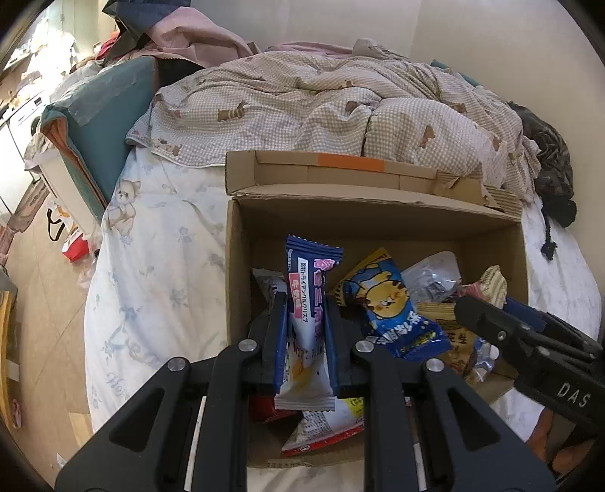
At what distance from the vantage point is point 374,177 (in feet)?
1.023

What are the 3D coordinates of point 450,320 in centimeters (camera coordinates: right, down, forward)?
(11.6, 6.2, 15.0)

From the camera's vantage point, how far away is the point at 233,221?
130 mm

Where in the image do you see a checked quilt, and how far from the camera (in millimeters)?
[303, 98], 445 millimeters

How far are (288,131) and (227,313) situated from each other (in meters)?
0.407

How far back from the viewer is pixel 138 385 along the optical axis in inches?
6.63

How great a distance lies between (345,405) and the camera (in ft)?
0.403

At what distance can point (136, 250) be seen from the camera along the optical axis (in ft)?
0.875

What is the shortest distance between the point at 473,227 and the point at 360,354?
0.668 ft

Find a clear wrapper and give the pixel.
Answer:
(435, 276)

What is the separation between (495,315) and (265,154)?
11.54 inches

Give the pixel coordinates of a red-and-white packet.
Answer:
(325, 428)

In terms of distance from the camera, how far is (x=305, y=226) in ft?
0.615

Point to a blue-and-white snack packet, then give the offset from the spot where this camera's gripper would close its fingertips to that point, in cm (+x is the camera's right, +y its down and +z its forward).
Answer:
(306, 314), offset (0.2, -0.3, -3.1)

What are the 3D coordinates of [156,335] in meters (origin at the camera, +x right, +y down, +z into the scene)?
(-0.164, 0.104, 0.207)

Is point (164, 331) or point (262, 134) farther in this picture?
point (262, 134)

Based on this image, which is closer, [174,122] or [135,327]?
[135,327]

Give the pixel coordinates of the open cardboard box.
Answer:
(242, 242)

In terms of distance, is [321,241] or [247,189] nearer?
[247,189]

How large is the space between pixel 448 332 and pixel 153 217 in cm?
39.7

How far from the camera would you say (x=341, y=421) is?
0.119 metres

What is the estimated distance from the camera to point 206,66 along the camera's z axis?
58.5 cm

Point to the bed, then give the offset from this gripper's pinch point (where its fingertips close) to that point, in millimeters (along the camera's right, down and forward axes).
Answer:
[159, 288], offset (-177, 21, 112)
